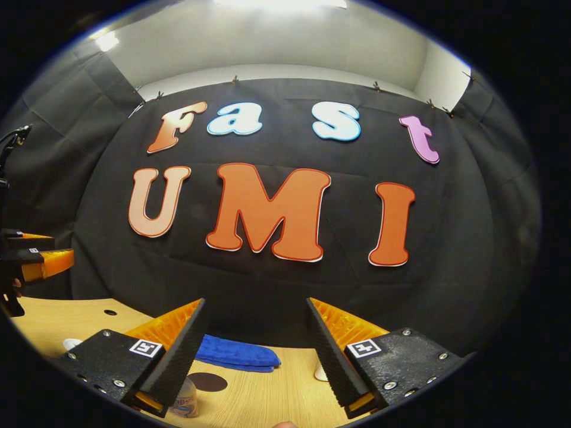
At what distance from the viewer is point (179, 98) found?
810 mm

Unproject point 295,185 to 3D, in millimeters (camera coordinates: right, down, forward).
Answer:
(33, -98, 583)

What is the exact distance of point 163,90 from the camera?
955 millimetres

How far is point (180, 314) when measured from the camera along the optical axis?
0.103 meters

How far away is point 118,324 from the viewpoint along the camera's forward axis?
331mm

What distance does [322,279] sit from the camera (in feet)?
1.738

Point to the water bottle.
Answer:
[184, 401]

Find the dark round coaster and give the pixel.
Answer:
(207,381)

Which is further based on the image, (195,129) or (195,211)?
(195,129)

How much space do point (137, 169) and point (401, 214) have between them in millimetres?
1055

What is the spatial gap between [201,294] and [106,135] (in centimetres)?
117.2

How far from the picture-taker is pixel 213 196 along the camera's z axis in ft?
1.914

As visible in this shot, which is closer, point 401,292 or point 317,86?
point 401,292

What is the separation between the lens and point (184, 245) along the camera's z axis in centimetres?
55.0

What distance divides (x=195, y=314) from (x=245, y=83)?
1.128m

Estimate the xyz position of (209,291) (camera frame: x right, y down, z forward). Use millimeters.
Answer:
(-234, 280, 526)

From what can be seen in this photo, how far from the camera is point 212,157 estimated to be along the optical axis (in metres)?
0.634

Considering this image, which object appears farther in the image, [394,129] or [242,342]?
[394,129]

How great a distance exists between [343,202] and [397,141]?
42.3cm
